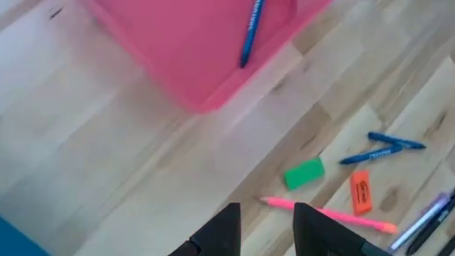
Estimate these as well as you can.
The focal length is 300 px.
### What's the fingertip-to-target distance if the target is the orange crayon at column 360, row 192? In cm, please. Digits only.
25.2

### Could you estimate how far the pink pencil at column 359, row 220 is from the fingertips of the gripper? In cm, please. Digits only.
25.6

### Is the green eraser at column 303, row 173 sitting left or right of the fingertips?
right

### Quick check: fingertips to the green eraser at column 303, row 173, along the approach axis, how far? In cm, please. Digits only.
19.2

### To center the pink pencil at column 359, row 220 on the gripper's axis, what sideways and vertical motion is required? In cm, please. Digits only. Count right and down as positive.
(11.9, 11.5)

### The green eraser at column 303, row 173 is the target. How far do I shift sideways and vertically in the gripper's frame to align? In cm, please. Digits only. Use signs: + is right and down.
(5.1, 5.7)

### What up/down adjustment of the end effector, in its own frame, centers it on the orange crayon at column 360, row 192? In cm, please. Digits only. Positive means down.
8.5

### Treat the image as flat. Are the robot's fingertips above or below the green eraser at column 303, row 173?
below

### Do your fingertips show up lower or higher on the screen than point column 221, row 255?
higher

